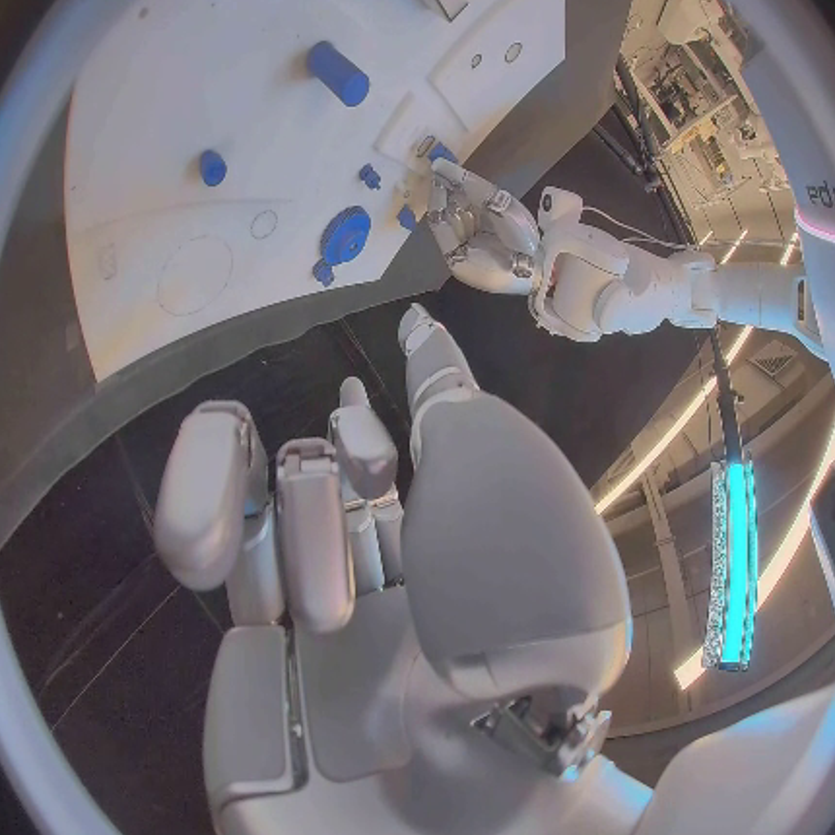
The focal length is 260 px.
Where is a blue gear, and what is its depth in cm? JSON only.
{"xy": [342, 239], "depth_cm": 23.8}
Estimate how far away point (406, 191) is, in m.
0.249
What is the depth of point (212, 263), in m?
0.144
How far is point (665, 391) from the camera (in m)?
1.065
